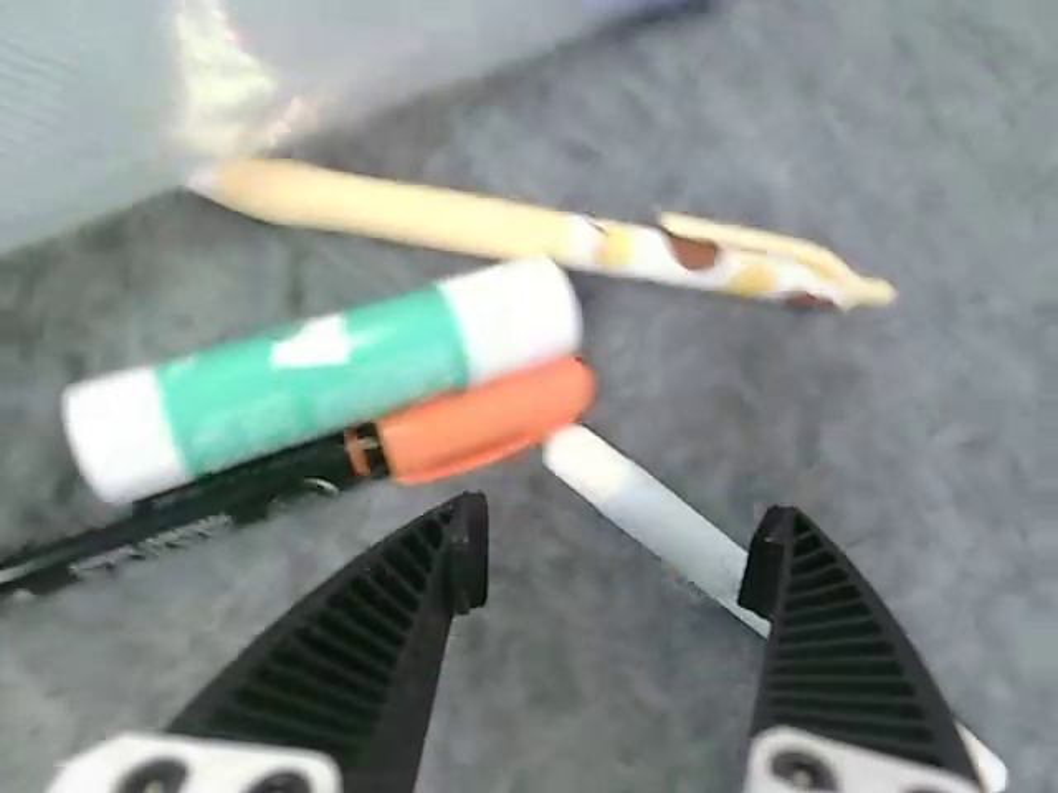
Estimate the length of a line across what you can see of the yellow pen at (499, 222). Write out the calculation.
Real size ≈ 15.2 cm
Edges: (197, 176), (888, 283)
Size in pixels = √((888 - 197)² + (283 - 176)²) = 699 px
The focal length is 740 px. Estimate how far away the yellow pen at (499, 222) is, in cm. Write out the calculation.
Depth = focal length · real size / size in pixels = 740 · 15.2 / 699 = 16.1 cm
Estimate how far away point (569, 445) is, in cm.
15.2
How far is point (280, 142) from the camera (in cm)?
13.9
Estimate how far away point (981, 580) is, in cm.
18.9
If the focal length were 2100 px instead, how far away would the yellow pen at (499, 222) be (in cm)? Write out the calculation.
Depth = focal length · real size / size in pixels = 2100 · 15.2 / 699 = 45.7 cm
